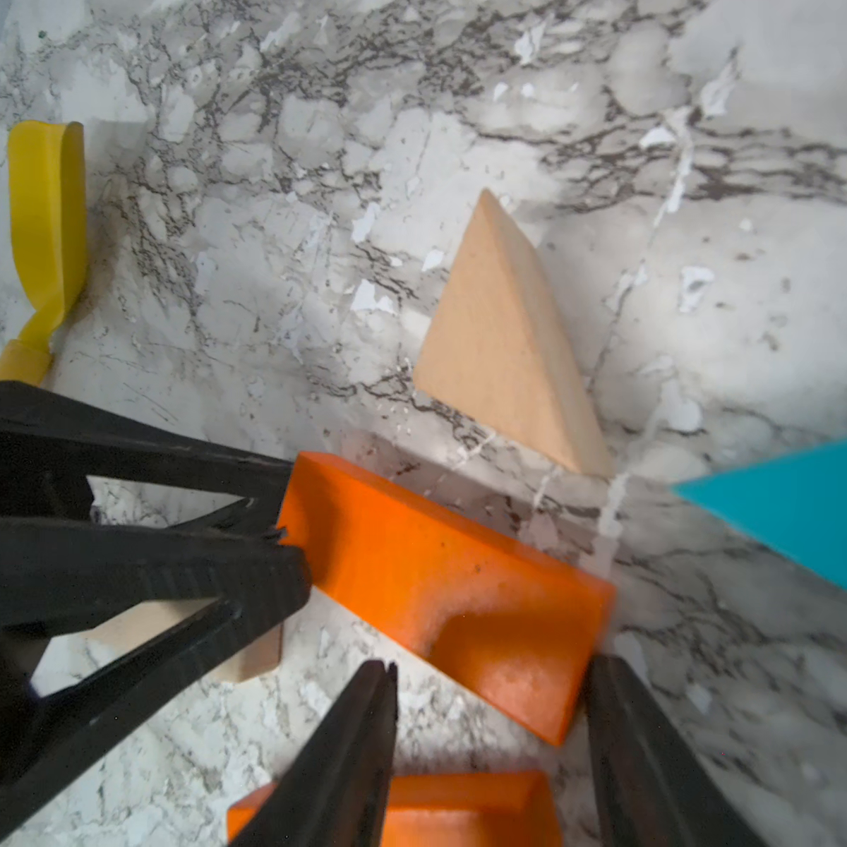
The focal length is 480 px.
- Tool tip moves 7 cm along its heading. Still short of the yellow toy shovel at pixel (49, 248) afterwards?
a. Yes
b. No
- a
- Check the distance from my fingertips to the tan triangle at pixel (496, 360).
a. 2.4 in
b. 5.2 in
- a
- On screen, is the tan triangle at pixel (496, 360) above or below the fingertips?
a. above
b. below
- a
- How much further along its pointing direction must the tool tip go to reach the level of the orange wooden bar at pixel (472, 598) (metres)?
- 0.010 m
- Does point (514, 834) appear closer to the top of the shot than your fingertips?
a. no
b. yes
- a
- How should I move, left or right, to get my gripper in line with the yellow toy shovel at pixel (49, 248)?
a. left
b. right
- a
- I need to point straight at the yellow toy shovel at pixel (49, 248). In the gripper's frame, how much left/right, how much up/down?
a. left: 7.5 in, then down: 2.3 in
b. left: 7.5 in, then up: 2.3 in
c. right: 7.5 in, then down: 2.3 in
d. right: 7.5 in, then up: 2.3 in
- b
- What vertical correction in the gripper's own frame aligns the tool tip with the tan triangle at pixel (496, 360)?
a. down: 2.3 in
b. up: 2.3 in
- b
